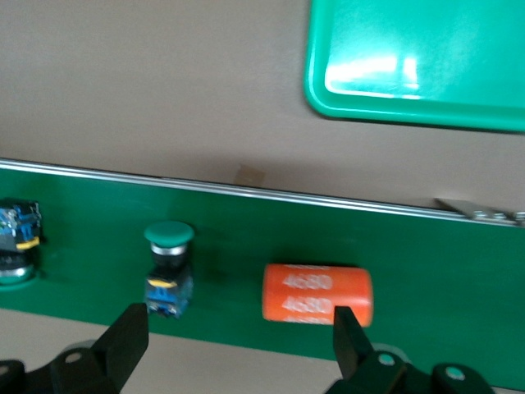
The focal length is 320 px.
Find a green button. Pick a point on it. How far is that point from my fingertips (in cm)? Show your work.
Where the fingertips would meet: pixel (243, 314), depth ≈ 16.4 cm
Green button: pixel (166, 234), depth ≈ 26.1 cm
Forward = object depth - fingertip depth = 26.1 - 16.4 = 9.7 cm
Right of the fingertips ≈ -7.0 cm
Down from the fingertips ≈ -3.0 cm
Straight-line distance = √(forward² + right² + down²) = √(9.7² + (-7.0)² + (-3.0)²) = 12.3 cm
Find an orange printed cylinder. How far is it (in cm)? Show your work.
Location: (299, 293)
Edge pixels: (263, 291), (371, 297)
Apparent size = √((371 - 263)² + (297 - 291)²) = 108 px
True size ≈ 8.2 cm
Distance = focal length × true size / apparent size = 320 × 8.2 / 108 = 24.3 cm
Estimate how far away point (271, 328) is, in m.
0.289
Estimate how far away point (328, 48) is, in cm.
29.1
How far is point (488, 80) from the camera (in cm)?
28.5
